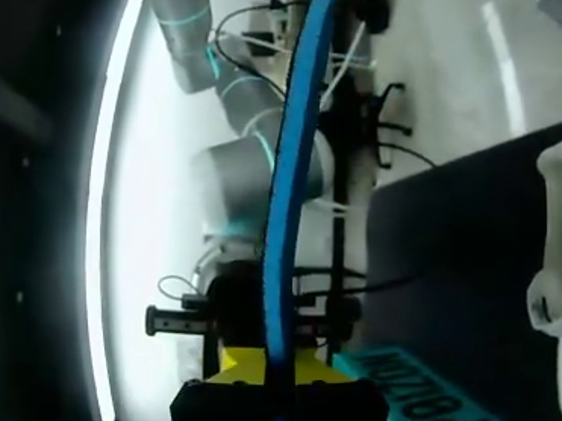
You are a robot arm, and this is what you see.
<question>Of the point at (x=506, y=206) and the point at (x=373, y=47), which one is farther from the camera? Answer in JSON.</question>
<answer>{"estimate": "point at (x=373, y=47)"}</answer>
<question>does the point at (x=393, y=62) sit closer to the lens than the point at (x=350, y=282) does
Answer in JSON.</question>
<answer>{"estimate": true}</answer>
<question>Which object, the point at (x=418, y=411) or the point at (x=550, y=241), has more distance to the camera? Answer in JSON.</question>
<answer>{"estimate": "point at (x=418, y=411)"}</answer>
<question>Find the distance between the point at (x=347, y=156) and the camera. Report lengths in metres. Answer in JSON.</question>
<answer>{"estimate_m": 3.23}</answer>
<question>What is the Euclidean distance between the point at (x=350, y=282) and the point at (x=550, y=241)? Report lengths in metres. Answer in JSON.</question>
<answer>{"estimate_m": 2.91}</answer>
